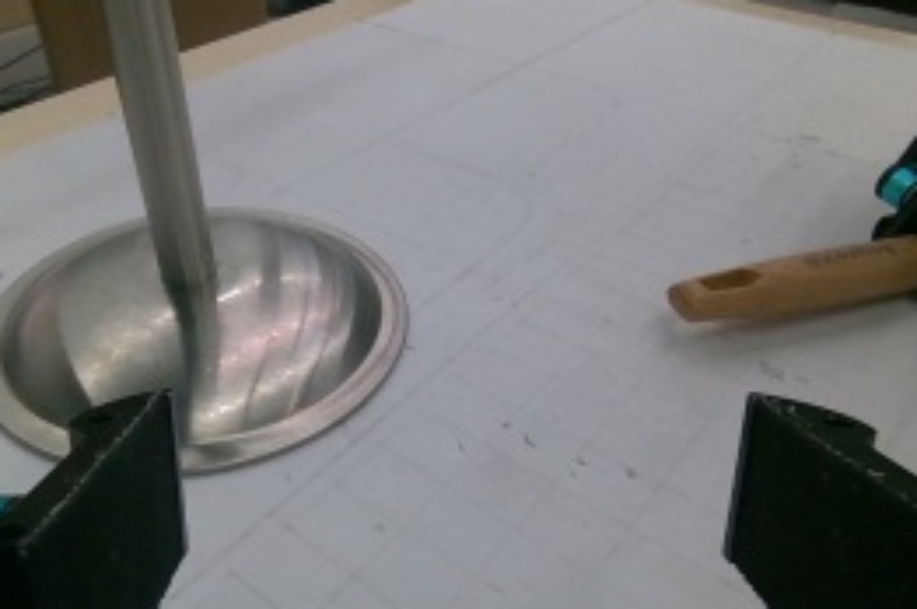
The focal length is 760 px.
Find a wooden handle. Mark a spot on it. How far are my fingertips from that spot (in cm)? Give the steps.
Where the fingertips would meet: at (446, 449), depth ~ 11.4 cm
Wooden handle: at (852, 274), depth ~ 26.8 cm
Ahead = object depth - fingertip depth = 26.8 - 11.4 = 15.4 cm
Right of the fingertips ~ 15.7 cm
Down from the fingertips ~ -5.2 cm
Straight-line distance = sqrt(ahead**2 + right**2 + down**2) = sqrt(15.4**2 + 15.7**2 + (-5.2)**2) = 22.6 cm
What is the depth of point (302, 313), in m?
0.267
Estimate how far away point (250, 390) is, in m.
0.239
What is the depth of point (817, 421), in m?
0.090
